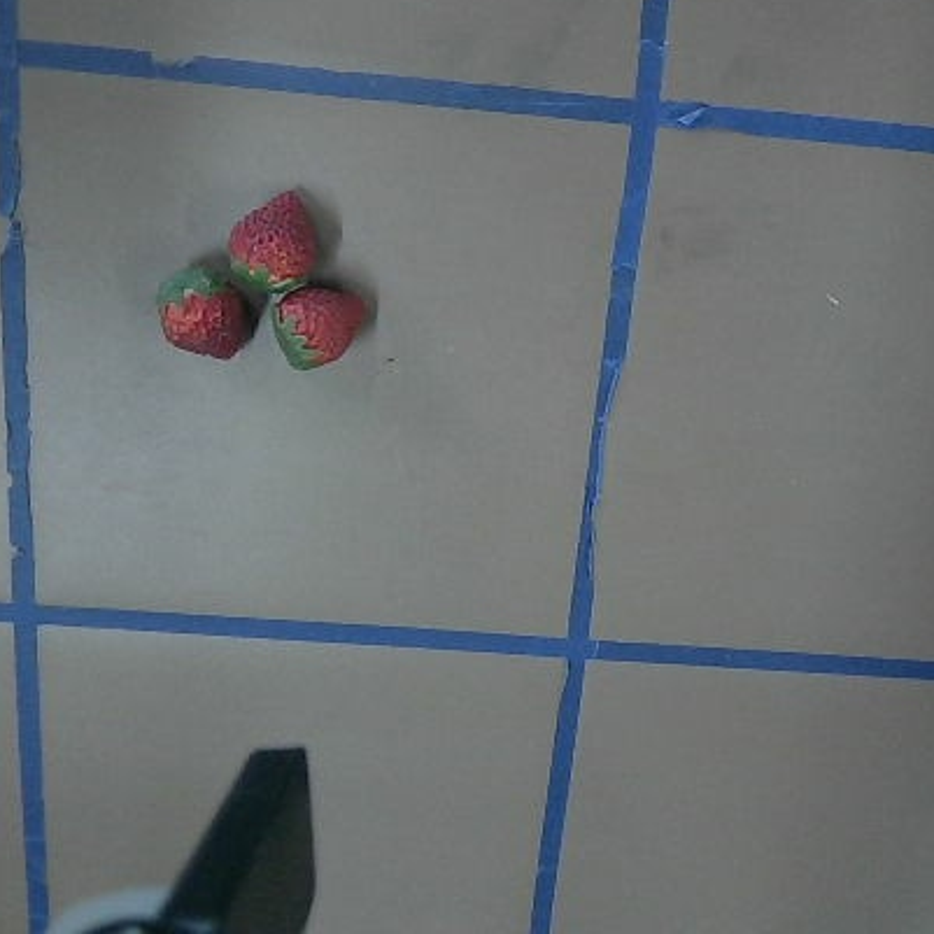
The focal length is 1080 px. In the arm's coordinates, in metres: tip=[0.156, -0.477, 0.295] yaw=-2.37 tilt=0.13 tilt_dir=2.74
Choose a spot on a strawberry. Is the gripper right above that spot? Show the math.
Strawberry: at (203, 310)
Going straight down, the gripper lands at: (548, 356)
Error right in the image ≈ -0.131 m
Error up in the image ≈ 0.029 m
Image right, in the arm's axes = (cos(yaw), sin(yaw)) = (cos(-2.37), sin(-2.37)) = (-0.717, -0.697)
Image up, in the arm's axes = (-sin(yaw), cos(yaw)) = (0.697, -0.717)
Move = error right × image right + error up × image up = -0.131 × (-0.717, -0.697) + 0.029 × (0.697, -0.717) = (0.114, 0.071) m
Goal = tip + move = (0.156, -0.477) + (0.114, 0.071) = (0.270, -0.406) m
Length of the move = √(0.114² + 0.071²) = 0.134 m
Lined up (within 0.02 m)? 0.134 ≥ 0.02, so no
